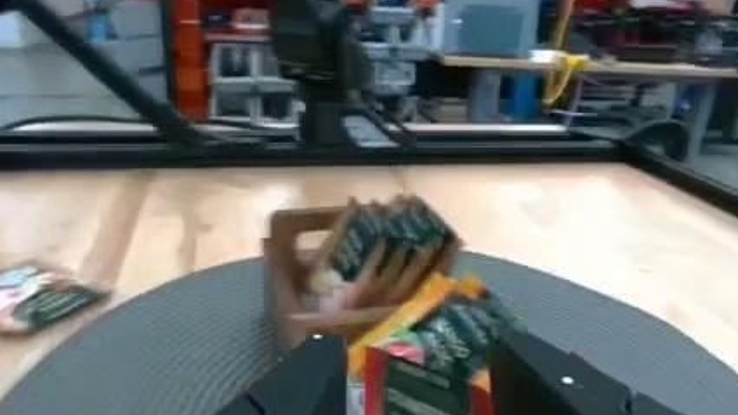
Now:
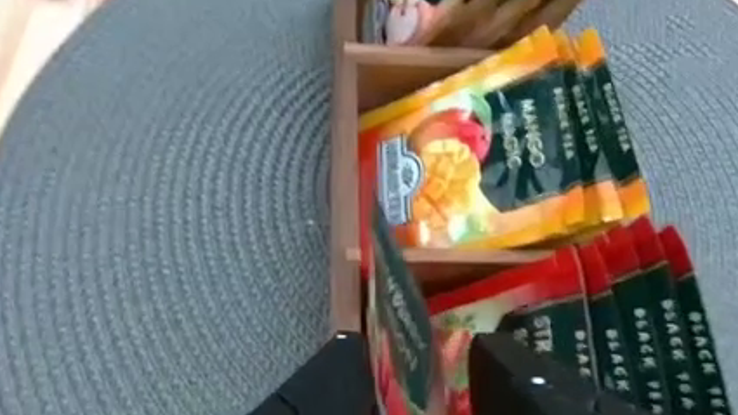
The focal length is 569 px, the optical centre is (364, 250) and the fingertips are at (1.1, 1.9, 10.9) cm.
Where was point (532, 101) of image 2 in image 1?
[445, 320]
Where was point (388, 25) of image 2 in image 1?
[320, 306]
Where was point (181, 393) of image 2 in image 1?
out of view
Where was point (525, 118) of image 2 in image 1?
[444, 331]
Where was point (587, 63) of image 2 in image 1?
[474, 293]
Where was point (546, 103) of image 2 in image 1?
[456, 317]
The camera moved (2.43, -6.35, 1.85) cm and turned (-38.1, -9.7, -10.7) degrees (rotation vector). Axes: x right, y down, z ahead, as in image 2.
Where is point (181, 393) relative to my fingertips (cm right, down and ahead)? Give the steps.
Match in image 1: out of view, so can't triangulate
Depth ~ 17.5 cm
Right of the camera = (x - centre x) * depth / focal length = (181 - 364) * 17.5 / 569 = -5.6 cm
Down from the camera = (y - centre y) * depth / focal length = (393 - 250) * 17.5 / 569 = 4.4 cm
From the fingertips = (right, down, depth) - fingertips = (-5.6, 4.4, 17.5) - (1.1, 1.9, 10.9) = (-6.7, 2.5, 6.6) cm
If I closed now, would that point be between the fingertips? no
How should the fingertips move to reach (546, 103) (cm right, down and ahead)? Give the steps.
Match in image 1: (456, 317)
Lens distortion: small
Corrected for the turn = (456, 317) rotated by (38.1, 9.7, 10.7) degrees = (609, -70)
Parallax in y = -70 - 103 = -173 px
Pixels from centre = -70 - 250 = -320 px
Depth = (focal length * move down - pixels from centre * move ahead) / parallax = (569 * (-6.35) - (-320) * 1.85) / (-173) = (-3613.15 - (-592)) / (-173) = -3021.15 / (-173) = 17.5 cm
Right of the camera = (x - centre x) * depth / focal length = (546 - 364) * 17.5 / 569 = 5.6 cm
Down from the camera = (y - centre y) * depth / focal length = (103 - 250) * 17.5 / 569 = -4.5 cm
From the fingertips = (right, down, depth) - fingertips = (5.6, -4.5, 17.5) - (1.1, 1.9, 10.9) = (4.5, -6.4, 6.6) cm
If I closed now, would that point be between the fingertips? no
